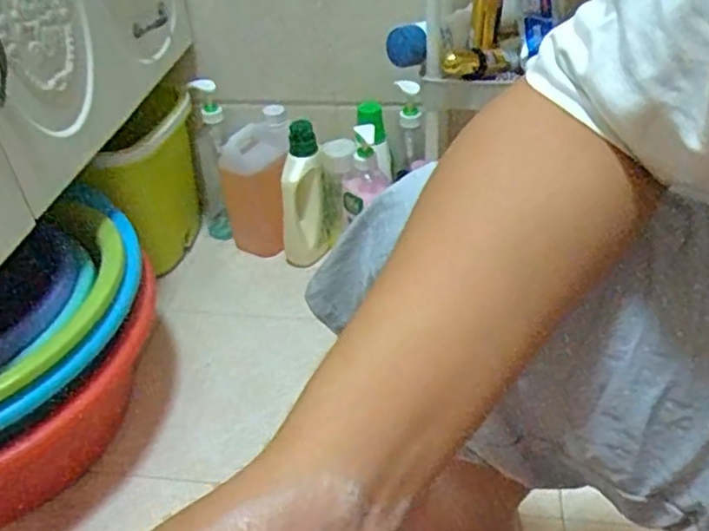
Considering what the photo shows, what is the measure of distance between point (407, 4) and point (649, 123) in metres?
0.944

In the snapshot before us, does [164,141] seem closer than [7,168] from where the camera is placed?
No

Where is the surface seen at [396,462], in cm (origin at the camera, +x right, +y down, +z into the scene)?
(1.4, 6.8, 22.0)

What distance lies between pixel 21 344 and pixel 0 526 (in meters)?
0.234

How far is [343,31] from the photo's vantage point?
1115mm

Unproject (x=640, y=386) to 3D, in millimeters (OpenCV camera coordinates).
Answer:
(148, 63, 331)

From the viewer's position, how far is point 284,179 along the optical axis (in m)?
1.010

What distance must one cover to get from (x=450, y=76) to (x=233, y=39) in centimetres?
41.6

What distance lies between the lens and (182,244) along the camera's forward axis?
1.133 metres

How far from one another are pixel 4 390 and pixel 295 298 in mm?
497

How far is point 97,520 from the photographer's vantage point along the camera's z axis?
2.485 ft

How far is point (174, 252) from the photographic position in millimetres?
1130

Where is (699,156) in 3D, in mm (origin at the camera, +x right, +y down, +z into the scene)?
(138, -44, 256)

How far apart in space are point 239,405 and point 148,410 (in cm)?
12.0

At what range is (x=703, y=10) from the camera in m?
0.236

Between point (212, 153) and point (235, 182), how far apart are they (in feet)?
0.389

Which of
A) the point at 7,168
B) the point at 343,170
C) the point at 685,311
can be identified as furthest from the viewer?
the point at 343,170

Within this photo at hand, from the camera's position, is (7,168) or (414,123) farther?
(414,123)

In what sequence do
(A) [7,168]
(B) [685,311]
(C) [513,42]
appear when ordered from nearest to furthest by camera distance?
(B) [685,311] < (A) [7,168] < (C) [513,42]

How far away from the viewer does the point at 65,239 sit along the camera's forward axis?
28.51 inches

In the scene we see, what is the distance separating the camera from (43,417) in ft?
2.173

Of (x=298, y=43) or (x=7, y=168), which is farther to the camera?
(x=298, y=43)

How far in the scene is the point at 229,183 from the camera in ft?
3.319
